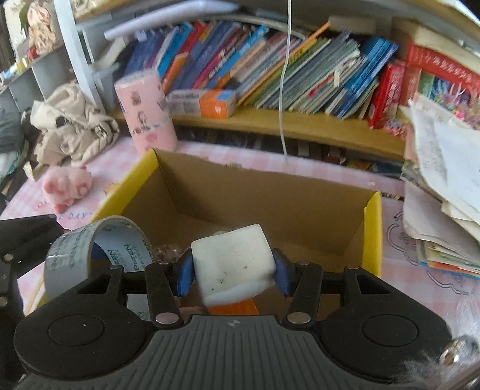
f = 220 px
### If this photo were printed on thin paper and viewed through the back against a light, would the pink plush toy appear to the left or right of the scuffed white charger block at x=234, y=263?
right

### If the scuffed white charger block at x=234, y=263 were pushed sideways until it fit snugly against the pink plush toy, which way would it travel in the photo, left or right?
left

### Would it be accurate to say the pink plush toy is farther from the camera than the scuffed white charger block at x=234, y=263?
yes

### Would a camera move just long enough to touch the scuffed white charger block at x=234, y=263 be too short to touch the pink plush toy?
yes

